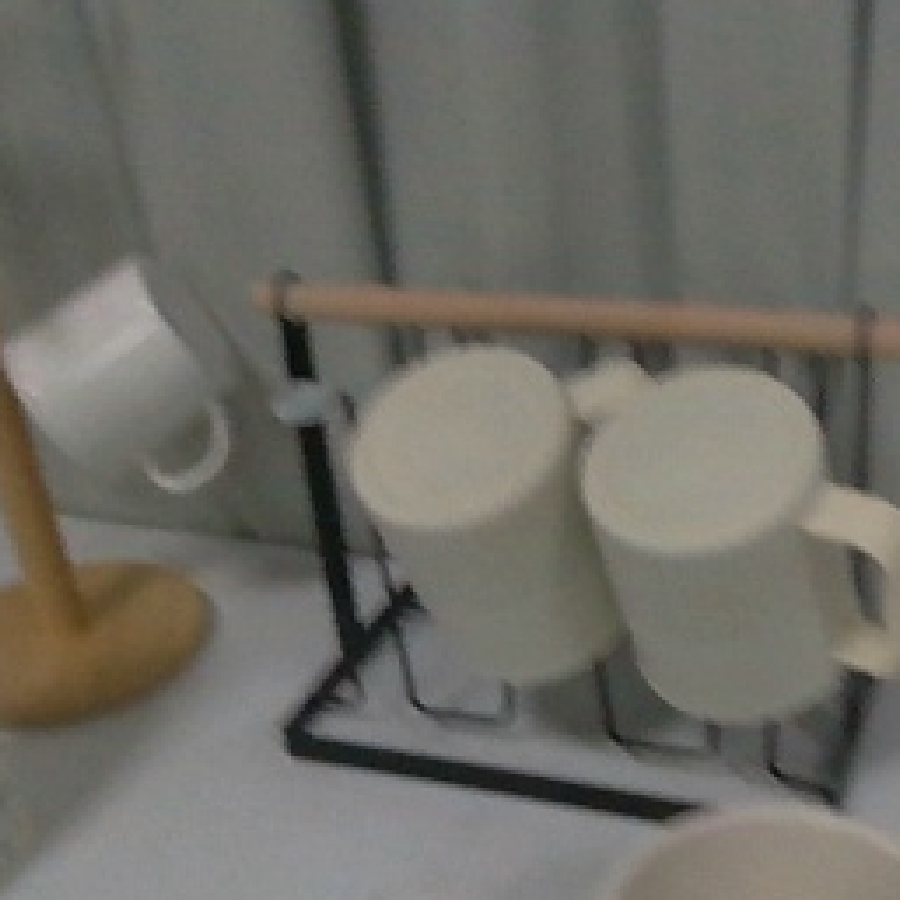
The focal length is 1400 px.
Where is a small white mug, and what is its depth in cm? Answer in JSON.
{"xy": [110, 383], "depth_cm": 54.9}
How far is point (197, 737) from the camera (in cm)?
59.5
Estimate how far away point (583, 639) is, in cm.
48.0
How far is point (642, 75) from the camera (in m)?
0.483
